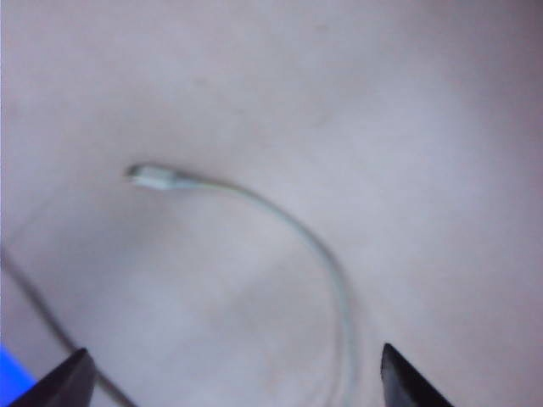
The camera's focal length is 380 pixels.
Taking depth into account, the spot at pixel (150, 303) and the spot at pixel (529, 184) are 7.8 inches apart.
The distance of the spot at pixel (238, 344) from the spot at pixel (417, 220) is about 4.4 inches.
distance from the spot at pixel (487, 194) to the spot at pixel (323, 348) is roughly 4.4 inches
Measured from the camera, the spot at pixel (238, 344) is 8.1 inches away.
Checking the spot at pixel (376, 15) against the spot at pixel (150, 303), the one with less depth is the spot at pixel (376, 15).
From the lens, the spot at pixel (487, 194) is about 7.3 inches away.
